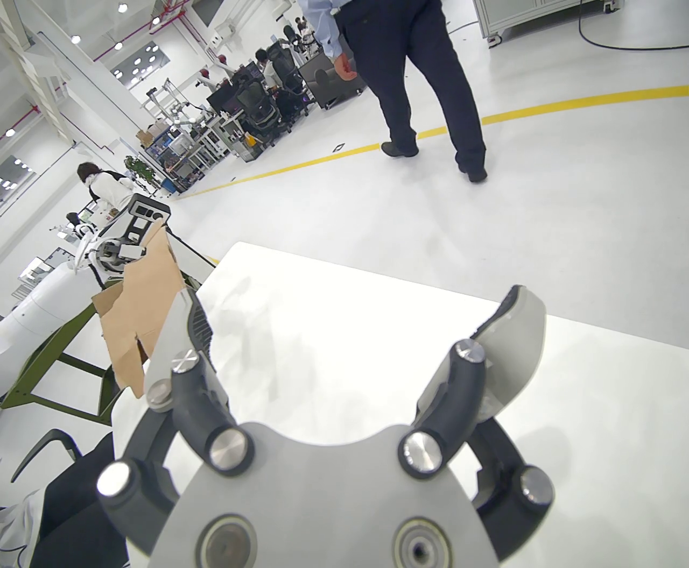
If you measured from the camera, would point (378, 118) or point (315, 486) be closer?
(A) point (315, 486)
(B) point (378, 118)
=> (A) point (315, 486)
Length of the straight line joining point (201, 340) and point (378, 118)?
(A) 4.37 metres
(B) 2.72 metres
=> (B) 2.72 metres
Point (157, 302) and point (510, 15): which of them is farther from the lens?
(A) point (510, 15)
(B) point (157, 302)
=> (A) point (510, 15)
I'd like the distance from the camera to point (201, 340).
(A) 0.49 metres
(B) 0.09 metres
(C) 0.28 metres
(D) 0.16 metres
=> (B) 0.09 metres
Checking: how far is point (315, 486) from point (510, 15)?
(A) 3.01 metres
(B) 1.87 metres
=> (A) 3.01 metres
